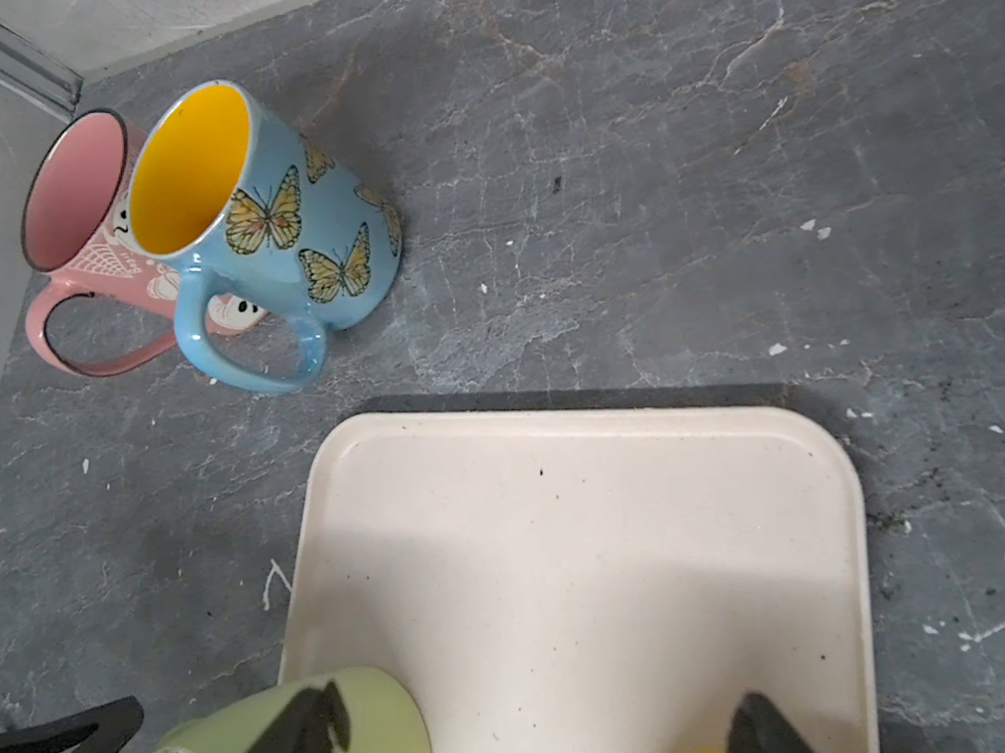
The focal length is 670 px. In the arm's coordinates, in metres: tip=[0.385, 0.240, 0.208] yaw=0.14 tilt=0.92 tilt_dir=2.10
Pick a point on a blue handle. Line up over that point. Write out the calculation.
Blue handle: at (205, 283)
Going straight down, the gripper lands at: (745, 645)
Error right in the image: about -0.207 m
Error up in the image: about 0.144 m
Image right, in the arm's axes = (cos(yaw), sin(yaw)) = (cos(0.14), sin(0.14)) = (0.990, 0.140)
Image up, in the arm's axes = (-sin(yaw), cos(yaw)) = (-0.140, 0.990)
Move = error right * image right + error up * image up = -0.207 * (0.990, 0.140) + 0.144 * (-0.140, 0.990) = (-0.225, 0.114) m
Goal = tip + move = (0.385, 0.240) + (-0.225, 0.114) = (0.160, 0.354) m
Length of the move = sqrt((-0.225)^2 + 0.114^2) = 0.252 m
Lined up before the move (within 0.02 m)? 0.252 >= 0.02, so no
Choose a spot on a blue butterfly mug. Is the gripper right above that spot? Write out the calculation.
Blue butterfly mug: at (251, 209)
Going straight down, the gripper lands at: (745, 645)
Error right in the image: about -0.176 m
Error up in the image: about 0.169 m
Image right, in the arm's axes = (cos(yaw), sin(yaw)) = (cos(0.14), sin(0.14)) = (0.990, 0.140)
Image up, in the arm's axes = (-sin(yaw), cos(yaw)) = (-0.140, 0.990)
Move = error right * image right + error up * image up = -0.176 * (0.990, 0.140) + 0.169 * (-0.140, 0.990) = (-0.198, 0.143) m
Goal = tip + move = (0.385, 0.240) + (-0.198, 0.143) = (0.187, 0.383) m
Length of the move = sqrt((-0.198)^2 + 0.143^2) = 0.244 m
Lined up (within 0.02 m)? 0.244 >= 0.02, so no
